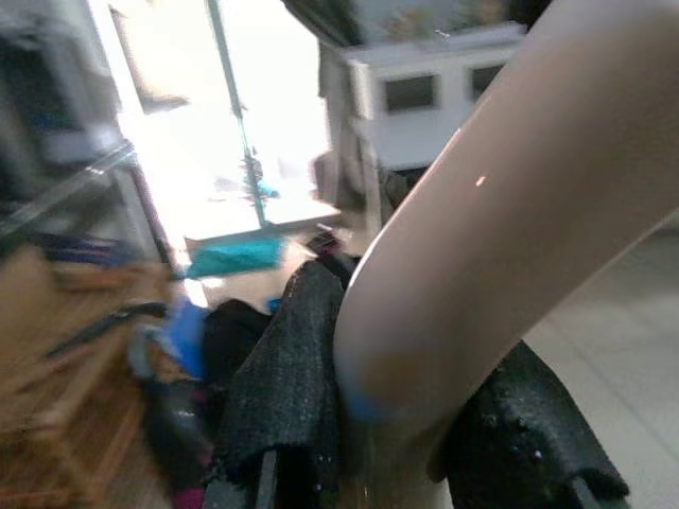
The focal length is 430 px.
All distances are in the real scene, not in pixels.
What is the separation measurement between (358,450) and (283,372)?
0.020 meters

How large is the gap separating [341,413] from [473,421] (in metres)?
0.019

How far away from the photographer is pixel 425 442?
0.064 meters

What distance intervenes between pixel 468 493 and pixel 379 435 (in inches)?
0.56

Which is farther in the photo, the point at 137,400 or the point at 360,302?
the point at 137,400

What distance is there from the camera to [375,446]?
0.065 meters

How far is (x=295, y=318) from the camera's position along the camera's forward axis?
6.1 centimetres

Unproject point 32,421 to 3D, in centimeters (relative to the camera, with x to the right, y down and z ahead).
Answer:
(-56.2, 31.1, 78.2)

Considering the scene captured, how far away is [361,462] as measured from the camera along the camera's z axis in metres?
0.066

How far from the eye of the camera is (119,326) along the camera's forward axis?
0.973m

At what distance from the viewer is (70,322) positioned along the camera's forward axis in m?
1.014

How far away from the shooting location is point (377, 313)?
0.060 meters

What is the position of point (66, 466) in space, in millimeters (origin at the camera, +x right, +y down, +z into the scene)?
(-514, 404, 804)

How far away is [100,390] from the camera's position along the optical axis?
885 millimetres

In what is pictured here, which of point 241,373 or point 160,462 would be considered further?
point 160,462

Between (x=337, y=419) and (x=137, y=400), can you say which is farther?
(x=137, y=400)

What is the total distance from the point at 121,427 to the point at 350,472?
106.6 centimetres

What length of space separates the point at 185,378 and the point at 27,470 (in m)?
0.347

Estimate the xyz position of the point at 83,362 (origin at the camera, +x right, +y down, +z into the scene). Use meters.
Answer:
(-0.532, 0.230, 0.884)

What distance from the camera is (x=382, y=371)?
0.198ft

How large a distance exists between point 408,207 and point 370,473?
4.2cm
